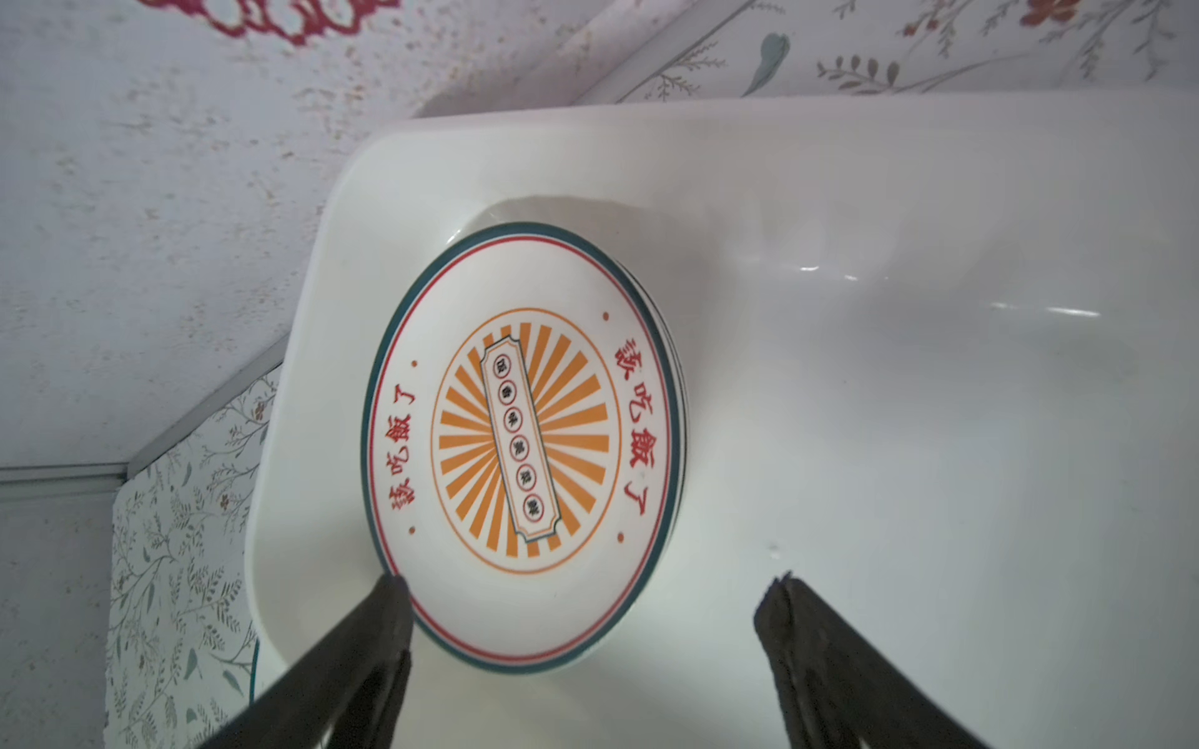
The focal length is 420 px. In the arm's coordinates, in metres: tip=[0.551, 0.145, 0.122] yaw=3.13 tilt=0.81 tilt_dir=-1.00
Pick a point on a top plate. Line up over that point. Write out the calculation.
Top plate: at (522, 440)
Where the gripper would land: (711, 536)
Gap right in the picture ≈ -0.071 m
Gap up in the picture ≈ 0.036 m
Picture right, in the arm's axes = (cos(yaw), sin(yaw)) = (cos(3.13), sin(3.13)) = (-1.000, 0.012)
Picture up, in the arm's axes = (-sin(yaw), cos(yaw)) = (-0.012, -1.000)
Move = gap right * picture right + gap up * picture up = -0.071 * (-1.000, 0.012) + 0.036 * (-0.012, -1.000) = (0.071, -0.037) m
Goal = tip + move = (0.551, 0.145) + (0.071, -0.037) = (0.622, 0.108) m
Distance to move = sqrt(0.071^2 + (-0.037)^2) = 0.080 m
Lined up to begin with (within 0.02 m)? 0.080 >= 0.02, so no
